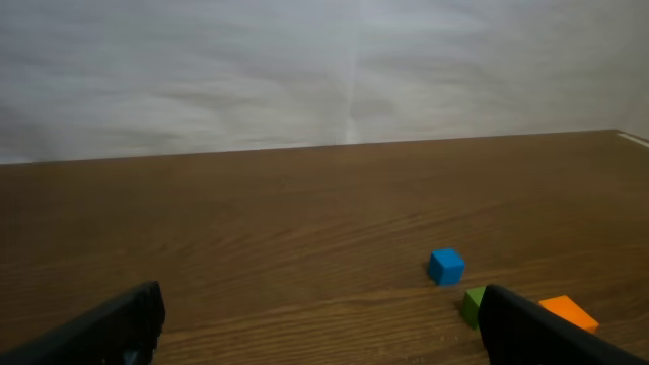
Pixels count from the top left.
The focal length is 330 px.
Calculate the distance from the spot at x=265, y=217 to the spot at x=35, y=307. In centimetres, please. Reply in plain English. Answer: distance from the spot at x=265, y=217 to the spot at x=35, y=307 is roughly 24.8cm
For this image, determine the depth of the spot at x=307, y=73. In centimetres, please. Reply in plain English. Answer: Relative to the camera, the spot at x=307, y=73 sits at a depth of 60.0cm.
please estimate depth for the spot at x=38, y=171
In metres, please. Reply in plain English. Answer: Relative to the camera, the spot at x=38, y=171 sits at a depth of 0.518m.
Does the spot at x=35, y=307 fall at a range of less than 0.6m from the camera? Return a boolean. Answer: true
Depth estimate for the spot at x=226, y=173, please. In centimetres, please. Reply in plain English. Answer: The camera is separated from the spot at x=226, y=173 by 54.9cm.
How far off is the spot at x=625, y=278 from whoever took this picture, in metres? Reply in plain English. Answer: The z-distance from the camera to the spot at x=625, y=278 is 0.379m.
